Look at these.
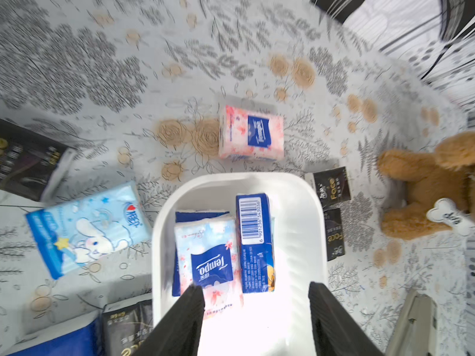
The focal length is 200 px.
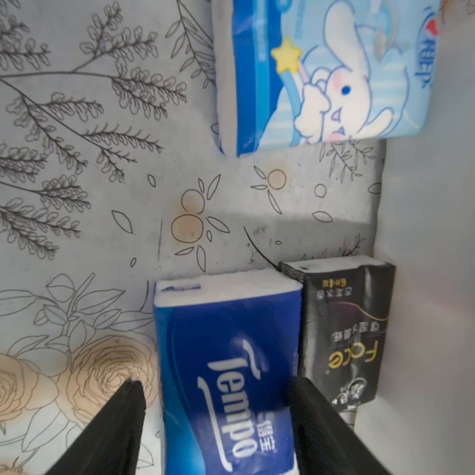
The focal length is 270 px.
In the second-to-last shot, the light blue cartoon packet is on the left.
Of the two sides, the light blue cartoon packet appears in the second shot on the right.
